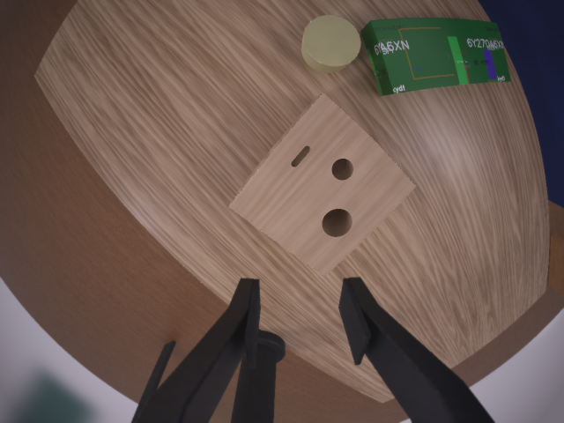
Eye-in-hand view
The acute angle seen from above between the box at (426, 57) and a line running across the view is 17 deg.
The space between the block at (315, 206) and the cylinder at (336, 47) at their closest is 32 mm.
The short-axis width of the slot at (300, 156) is 5 mm.
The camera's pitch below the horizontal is 68 deg.
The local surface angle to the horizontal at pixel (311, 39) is 0 deg.
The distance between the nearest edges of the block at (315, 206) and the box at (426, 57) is 55 mm.
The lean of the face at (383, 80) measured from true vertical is 0 deg.
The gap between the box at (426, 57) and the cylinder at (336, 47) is 17 mm.
